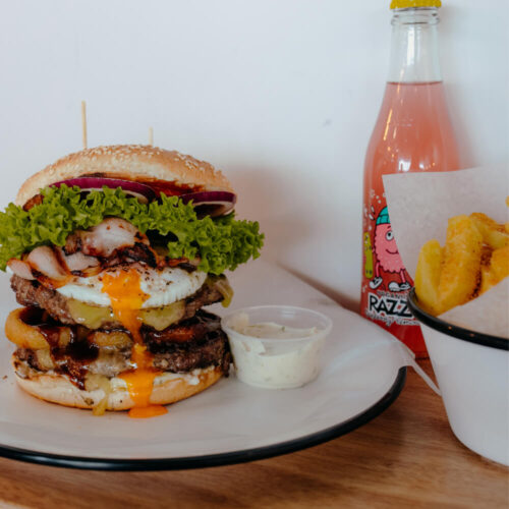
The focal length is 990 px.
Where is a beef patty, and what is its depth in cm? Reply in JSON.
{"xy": [118, 359], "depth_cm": 54.4}
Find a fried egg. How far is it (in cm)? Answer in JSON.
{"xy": [149, 285], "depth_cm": 54.2}
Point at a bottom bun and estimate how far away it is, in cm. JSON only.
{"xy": [119, 393], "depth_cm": 54.0}
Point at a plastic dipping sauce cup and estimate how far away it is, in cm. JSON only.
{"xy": [276, 344], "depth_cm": 56.7}
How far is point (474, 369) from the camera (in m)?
0.463
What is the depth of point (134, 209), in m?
0.545
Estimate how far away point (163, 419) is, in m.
0.532
